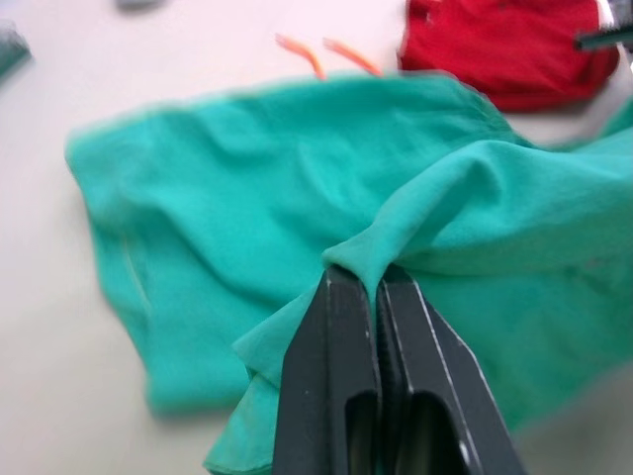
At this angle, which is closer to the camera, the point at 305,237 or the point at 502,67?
the point at 305,237

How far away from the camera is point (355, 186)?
280 millimetres

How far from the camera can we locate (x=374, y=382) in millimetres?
58

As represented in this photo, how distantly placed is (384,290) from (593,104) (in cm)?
39.3

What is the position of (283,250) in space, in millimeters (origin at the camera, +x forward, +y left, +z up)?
(255, 22, -9)

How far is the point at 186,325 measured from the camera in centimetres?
23.4

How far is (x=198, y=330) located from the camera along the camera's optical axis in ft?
0.76

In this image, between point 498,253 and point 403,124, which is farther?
point 403,124

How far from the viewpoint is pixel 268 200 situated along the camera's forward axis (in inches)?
10.98

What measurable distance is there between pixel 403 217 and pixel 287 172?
21.2 cm

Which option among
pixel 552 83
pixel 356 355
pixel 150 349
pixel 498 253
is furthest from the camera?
pixel 552 83

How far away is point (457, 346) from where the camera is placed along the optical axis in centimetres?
6.4

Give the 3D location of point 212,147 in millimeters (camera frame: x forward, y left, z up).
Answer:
(294, 79, 67)

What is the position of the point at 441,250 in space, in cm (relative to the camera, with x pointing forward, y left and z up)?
(9.3, -3.0, -0.3)

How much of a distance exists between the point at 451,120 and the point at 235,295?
0.21 metres

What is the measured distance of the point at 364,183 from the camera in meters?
0.28

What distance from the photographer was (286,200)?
277 millimetres

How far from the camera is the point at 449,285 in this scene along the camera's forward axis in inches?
4.22

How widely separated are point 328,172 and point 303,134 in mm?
42

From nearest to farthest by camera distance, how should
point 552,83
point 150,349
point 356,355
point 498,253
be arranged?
1. point 356,355
2. point 498,253
3. point 150,349
4. point 552,83

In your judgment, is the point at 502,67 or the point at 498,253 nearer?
the point at 498,253

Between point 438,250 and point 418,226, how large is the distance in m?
0.01

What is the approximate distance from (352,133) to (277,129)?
0.06 metres
